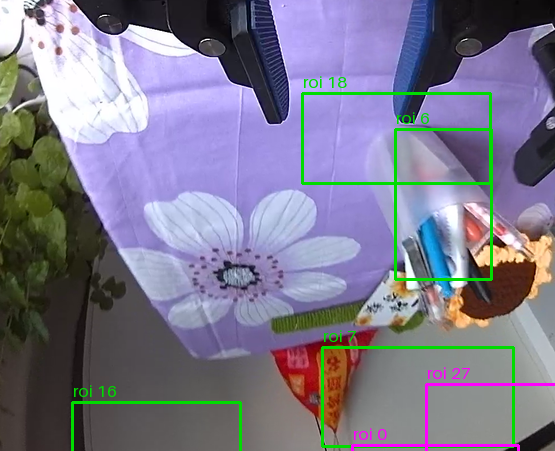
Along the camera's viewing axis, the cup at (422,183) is 22 cm out.
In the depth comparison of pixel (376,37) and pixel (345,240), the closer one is pixel (376,37).
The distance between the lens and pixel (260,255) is 36 cm.
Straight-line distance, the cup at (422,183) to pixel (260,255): 19 cm.
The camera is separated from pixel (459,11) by 6 cm.
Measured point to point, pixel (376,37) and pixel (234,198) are 17 cm apart.
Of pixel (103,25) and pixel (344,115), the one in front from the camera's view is pixel (103,25).
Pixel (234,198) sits 29 cm from the camera.
